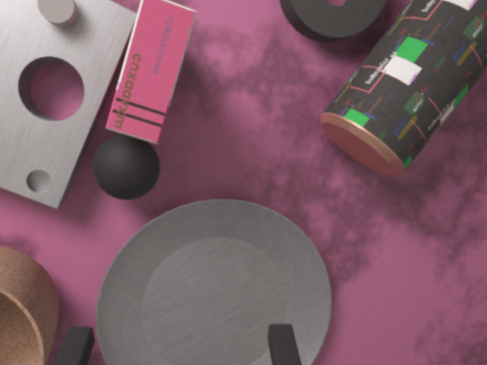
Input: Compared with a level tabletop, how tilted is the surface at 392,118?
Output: 15°.
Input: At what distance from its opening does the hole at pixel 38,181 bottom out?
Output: 0.7 cm.
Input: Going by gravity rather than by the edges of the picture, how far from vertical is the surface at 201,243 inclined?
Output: 89°.
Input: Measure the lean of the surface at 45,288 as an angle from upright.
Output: 6°.
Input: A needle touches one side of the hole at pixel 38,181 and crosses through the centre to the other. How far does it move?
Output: 1.5 cm.
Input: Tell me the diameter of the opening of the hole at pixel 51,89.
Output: 3.8 cm.
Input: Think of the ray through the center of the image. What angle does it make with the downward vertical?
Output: 15°.
